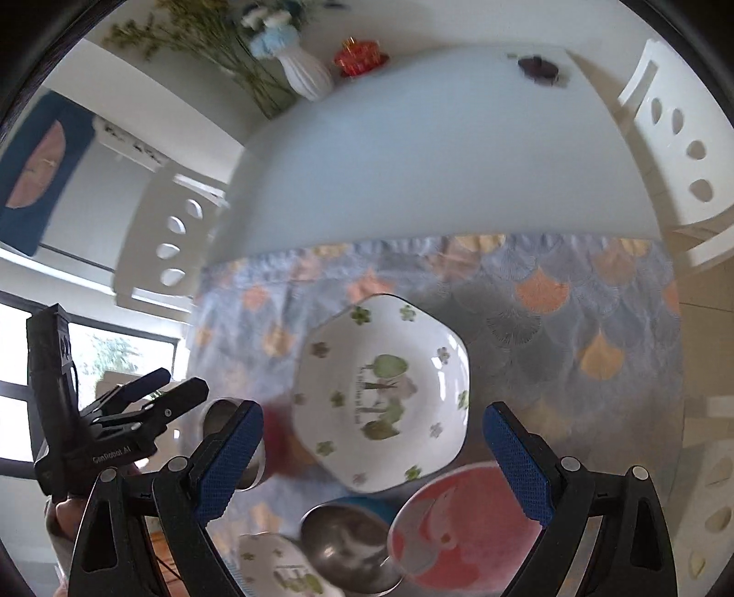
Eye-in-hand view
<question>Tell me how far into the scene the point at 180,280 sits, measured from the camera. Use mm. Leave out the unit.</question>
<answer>530</answer>
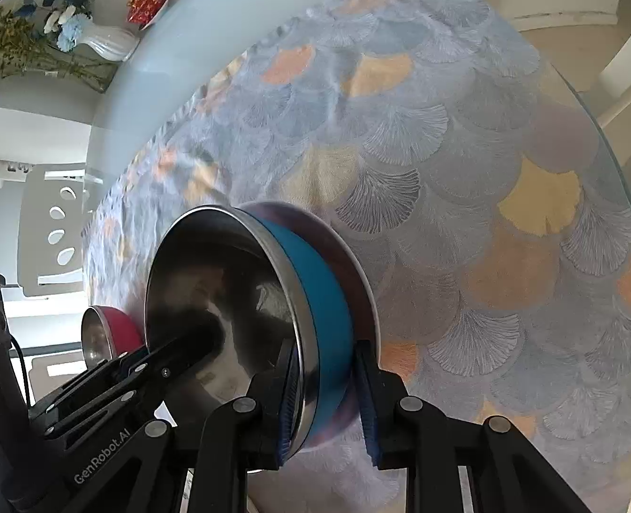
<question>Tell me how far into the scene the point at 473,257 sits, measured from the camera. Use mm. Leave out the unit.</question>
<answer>148</answer>
